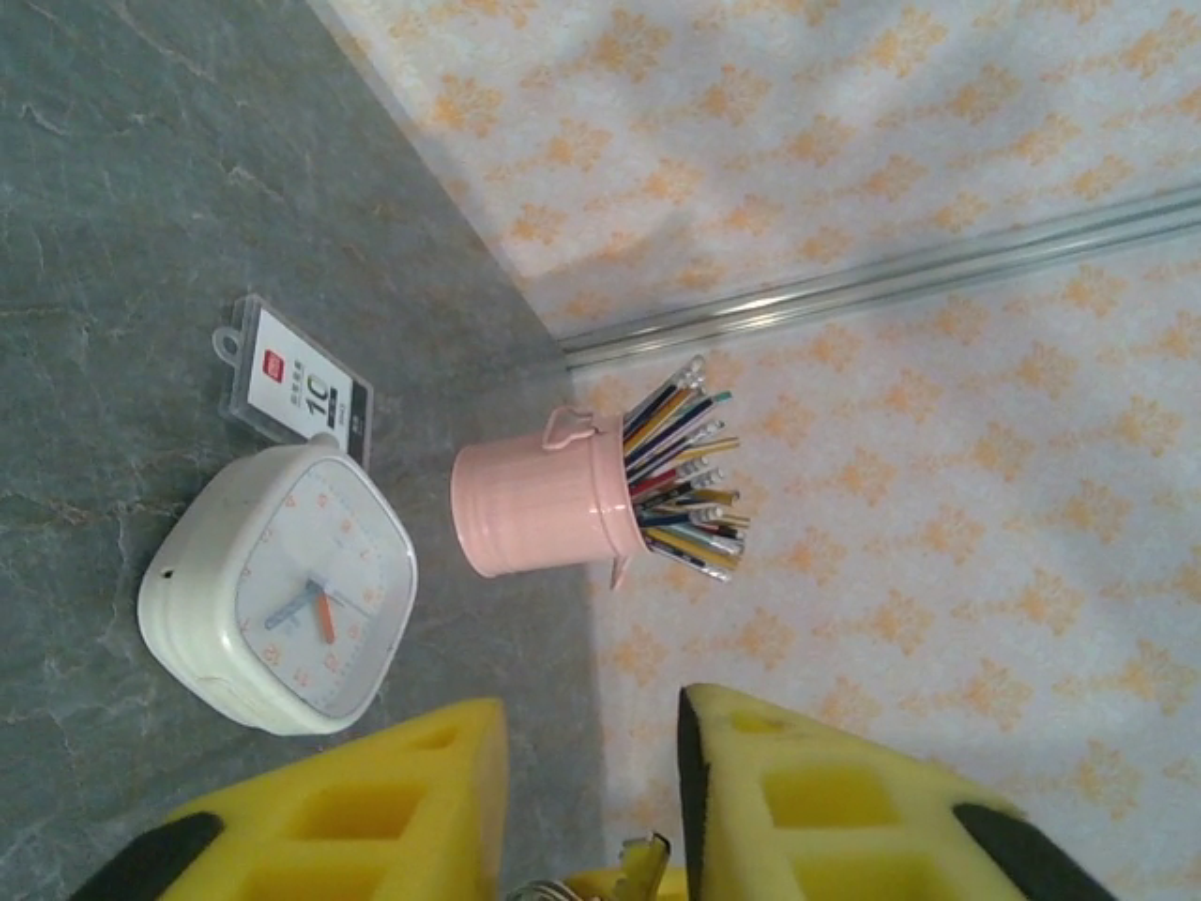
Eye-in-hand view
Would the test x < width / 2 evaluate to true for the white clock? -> yes
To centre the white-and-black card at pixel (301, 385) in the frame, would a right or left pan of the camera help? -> left
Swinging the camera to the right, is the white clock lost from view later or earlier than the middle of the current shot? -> earlier
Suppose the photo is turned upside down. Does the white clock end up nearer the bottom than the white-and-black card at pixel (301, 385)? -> no
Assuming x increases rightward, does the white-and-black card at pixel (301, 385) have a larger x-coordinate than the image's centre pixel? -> no
